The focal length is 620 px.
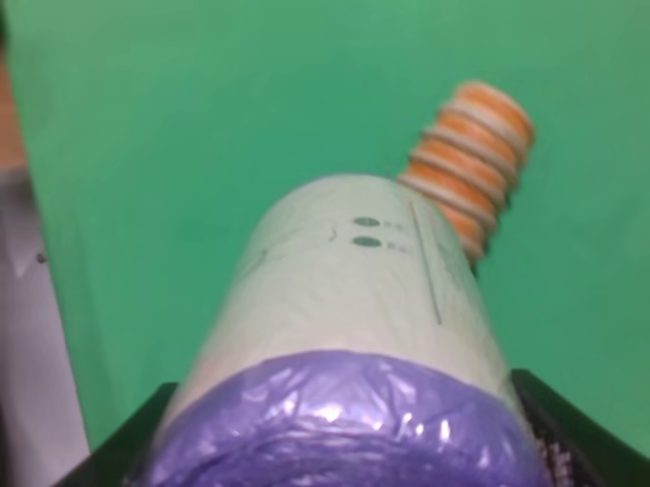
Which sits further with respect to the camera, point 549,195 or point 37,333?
point 37,333

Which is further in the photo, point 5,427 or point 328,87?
point 5,427

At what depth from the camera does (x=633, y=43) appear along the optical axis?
14.74 inches

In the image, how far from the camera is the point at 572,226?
0.376 metres

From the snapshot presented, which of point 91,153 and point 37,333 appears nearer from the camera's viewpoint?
point 91,153

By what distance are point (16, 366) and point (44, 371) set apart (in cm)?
2.3

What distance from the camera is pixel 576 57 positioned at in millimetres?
376

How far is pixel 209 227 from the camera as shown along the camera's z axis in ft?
1.248

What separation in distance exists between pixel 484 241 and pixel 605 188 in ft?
0.296

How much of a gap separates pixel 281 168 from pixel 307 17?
9.5cm

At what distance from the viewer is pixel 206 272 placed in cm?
38.2

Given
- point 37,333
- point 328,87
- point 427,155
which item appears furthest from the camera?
point 37,333

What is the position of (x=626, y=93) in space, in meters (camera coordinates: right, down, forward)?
(0.179, -0.090, 0.374)

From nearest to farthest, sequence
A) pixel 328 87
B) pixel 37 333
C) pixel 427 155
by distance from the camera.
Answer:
pixel 427 155 → pixel 328 87 → pixel 37 333

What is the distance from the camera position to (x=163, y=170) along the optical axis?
15.04 inches

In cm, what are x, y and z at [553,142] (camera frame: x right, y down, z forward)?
(13.6, -6.1, 37.4)

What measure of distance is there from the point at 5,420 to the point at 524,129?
40.7cm

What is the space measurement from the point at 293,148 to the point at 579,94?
175 mm

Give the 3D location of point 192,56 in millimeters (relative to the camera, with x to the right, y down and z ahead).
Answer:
(-83, -116, 385)

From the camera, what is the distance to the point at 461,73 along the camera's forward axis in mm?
377

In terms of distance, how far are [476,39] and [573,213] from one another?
121 millimetres

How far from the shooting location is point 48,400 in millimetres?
445

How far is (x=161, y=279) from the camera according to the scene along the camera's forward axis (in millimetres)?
381
